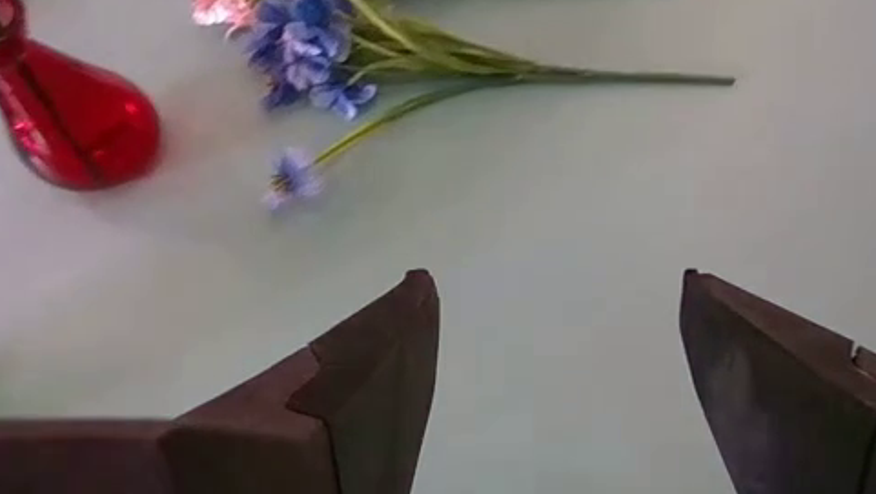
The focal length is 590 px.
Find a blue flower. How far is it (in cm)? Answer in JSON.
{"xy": [295, 181], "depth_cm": 30.0}
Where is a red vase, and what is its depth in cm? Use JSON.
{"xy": [81, 121], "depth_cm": 29.6}
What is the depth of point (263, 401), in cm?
6.0
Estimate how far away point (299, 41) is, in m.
0.323
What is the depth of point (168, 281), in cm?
29.5
